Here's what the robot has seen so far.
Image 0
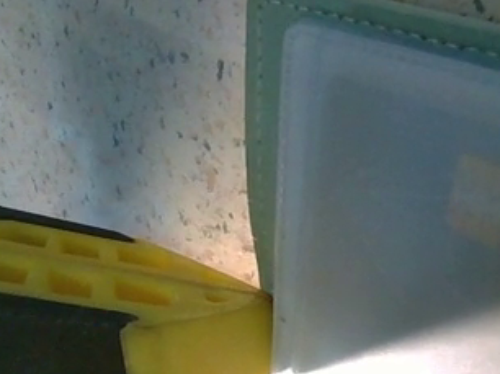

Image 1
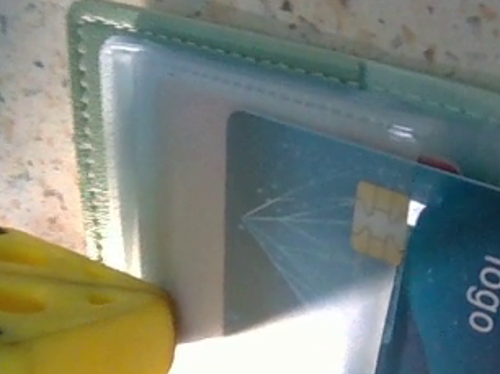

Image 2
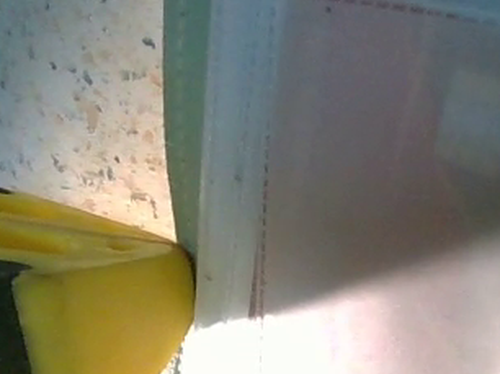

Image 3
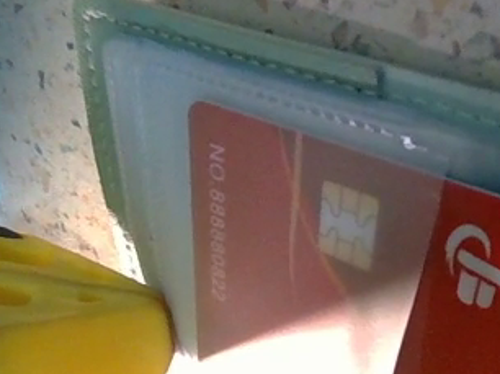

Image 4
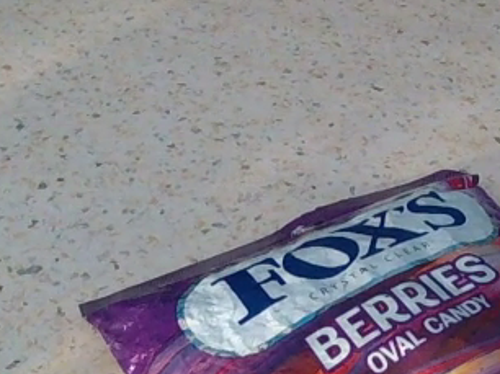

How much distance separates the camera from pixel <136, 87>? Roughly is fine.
About 281mm
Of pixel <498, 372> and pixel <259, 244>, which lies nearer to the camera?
Pixel <498, 372>
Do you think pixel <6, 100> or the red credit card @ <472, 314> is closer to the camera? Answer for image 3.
The red credit card @ <472, 314>
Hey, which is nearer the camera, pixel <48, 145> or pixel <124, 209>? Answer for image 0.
Pixel <124, 209>
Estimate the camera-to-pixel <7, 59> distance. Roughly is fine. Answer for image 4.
About 296mm
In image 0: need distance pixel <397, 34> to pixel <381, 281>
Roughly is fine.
About 37mm
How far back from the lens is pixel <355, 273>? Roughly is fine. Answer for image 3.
About 84mm
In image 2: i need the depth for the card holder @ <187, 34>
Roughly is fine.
About 100mm
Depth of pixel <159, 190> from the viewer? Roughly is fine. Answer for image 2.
About 124mm
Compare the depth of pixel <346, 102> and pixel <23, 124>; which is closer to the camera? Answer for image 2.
Pixel <346, 102>
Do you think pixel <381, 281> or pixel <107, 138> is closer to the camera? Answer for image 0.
Pixel <381, 281>
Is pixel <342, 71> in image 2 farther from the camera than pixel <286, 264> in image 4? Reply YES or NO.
NO
